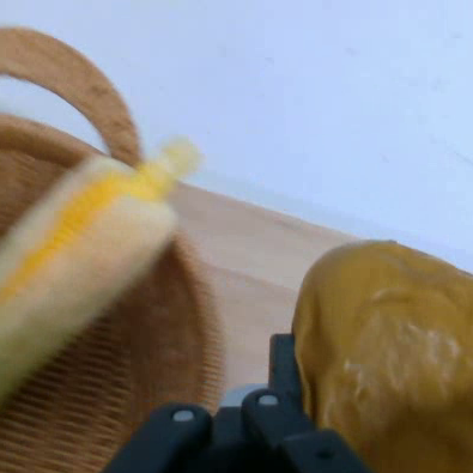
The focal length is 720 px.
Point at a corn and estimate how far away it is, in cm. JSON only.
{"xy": [103, 224], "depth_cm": 31.2}
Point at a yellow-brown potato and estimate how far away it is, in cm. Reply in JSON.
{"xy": [393, 323], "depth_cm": 16.4}
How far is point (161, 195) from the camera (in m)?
0.325
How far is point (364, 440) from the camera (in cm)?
15.8
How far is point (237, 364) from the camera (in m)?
0.415
